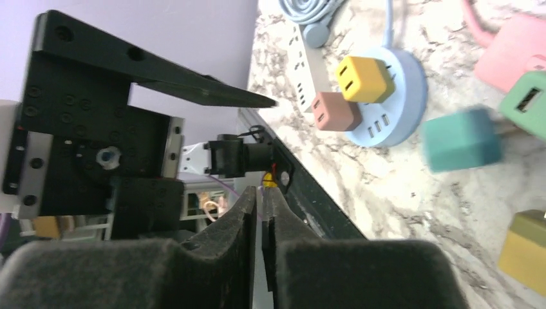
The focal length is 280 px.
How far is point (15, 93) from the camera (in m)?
0.624
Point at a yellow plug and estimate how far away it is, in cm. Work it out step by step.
Pixel: (364, 80)
Edge pixels: (336, 77), (393, 82)
Apparent size = sqrt((393 - 336)^2 + (82 - 77)^2) = 57 px
True size: about 5.4 cm
Distance from the camera = focal length * true size / apparent size = 280 * 5.4 / 57 = 26.5 cm
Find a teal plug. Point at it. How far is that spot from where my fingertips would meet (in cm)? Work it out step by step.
Where the fingertips would meet: at (262, 190), depth: about 14.9 cm
Teal plug: at (461, 138), depth: about 19.4 cm
Forward = object depth - fingertip depth = 19.4 - 14.9 = 4.5 cm
Right of the fingertips: about 13.8 cm
Down from the fingertips: about -3.1 cm
Straight-line distance = sqrt(forward^2 + right^2 + down^2) = sqrt(4.5^2 + 13.8^2 + (-3.1)^2) = 14.8 cm
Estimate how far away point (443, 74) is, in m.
0.254
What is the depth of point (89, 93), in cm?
15.8
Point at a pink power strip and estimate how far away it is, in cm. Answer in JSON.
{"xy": [514, 55], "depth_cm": 18.0}
